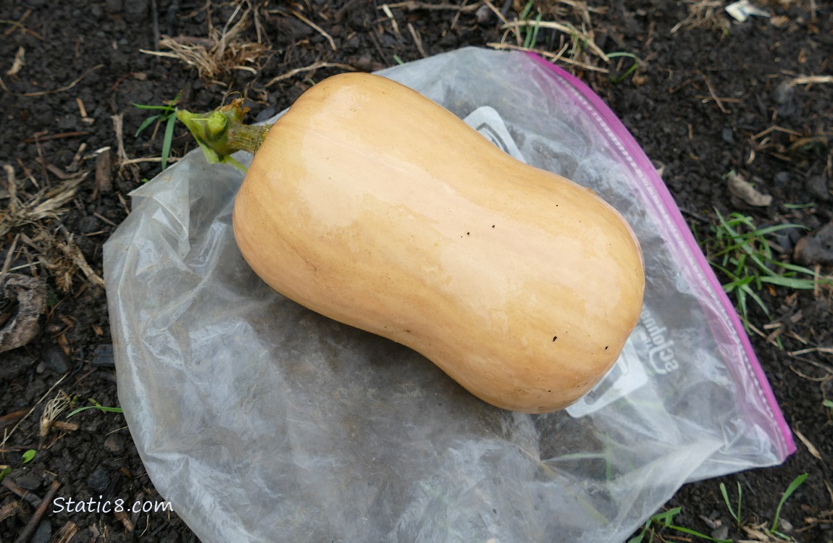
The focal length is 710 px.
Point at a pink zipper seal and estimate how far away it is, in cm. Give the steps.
Position in the image: (678, 236)
Endpoints: (532, 53), (794, 449)
Span in pixels = sqrt((794 - 532)^2 + (449 - 53)^2) = 475 px
True span: about 26.3 cm
Depth = focal length * true span / span in pixels = 710 * 26.3 / 475 = 39.3 cm
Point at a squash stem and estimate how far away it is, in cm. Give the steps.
Position in the image: (224, 132)
Endpoints: (177, 117), (262, 142)
Span in pixels = sqrt((262 - 177)^2 + (142 - 117)^2) = 89 px
True span: about 4.2 cm
Depth = focal length * true span / span in pixels = 710 * 4.2 / 89 = 33.5 cm
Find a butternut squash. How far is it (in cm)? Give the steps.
Position in the image: (439, 244)
Endpoints: (259, 137), (622, 341)
Span in pixels = sqrt((622 - 259)^2 + (341 - 137)^2) = 416 px
True span: about 17.9 cm
Depth = focal length * true span / span in pixels = 710 * 17.9 / 416 = 30.6 cm
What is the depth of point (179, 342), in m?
0.345
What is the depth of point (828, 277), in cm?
42.2
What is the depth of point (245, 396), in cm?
34.5
